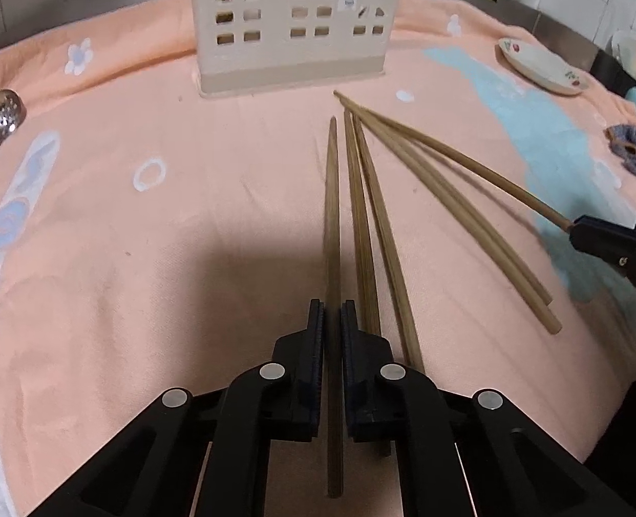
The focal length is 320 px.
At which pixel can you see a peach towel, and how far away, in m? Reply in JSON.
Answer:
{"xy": [125, 232], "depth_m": 0.158}

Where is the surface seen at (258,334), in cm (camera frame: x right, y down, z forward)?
(-2.7, 3.4, 13.6)

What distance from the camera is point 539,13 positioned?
1.307 ft

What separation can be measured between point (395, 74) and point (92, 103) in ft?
1.083

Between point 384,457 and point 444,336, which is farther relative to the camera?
point 444,336

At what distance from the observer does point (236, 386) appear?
0.249 ft

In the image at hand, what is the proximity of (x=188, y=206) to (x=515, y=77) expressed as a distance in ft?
1.611

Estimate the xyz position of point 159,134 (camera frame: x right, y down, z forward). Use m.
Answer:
(-0.124, -0.093, 0.208)

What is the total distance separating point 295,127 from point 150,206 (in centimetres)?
11.9

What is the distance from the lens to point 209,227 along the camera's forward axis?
6.50 inches

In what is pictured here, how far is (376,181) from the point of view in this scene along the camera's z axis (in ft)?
0.636

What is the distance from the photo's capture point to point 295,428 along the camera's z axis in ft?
0.230

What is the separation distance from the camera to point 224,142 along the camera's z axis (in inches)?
8.10

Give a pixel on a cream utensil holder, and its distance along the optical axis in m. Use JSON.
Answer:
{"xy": [289, 37], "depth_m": 0.216}

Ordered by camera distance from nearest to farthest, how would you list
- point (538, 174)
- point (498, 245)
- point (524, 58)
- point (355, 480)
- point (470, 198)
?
point (355, 480) → point (498, 245) → point (470, 198) → point (538, 174) → point (524, 58)

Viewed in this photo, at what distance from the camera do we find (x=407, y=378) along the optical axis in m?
0.078

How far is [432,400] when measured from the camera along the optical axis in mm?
69

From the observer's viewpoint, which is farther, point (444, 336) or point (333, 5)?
point (333, 5)

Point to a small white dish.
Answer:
[543, 70]

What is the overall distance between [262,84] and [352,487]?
0.292 meters
